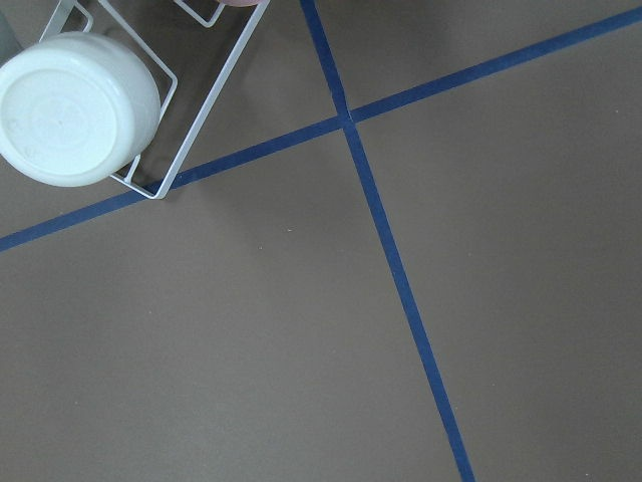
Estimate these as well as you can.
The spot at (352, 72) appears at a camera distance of 0.34m.
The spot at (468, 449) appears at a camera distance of 0.37m.
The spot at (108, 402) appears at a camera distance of 0.38m.
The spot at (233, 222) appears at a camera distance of 0.36m.
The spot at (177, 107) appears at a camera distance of 0.35m.
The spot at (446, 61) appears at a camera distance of 0.34m.
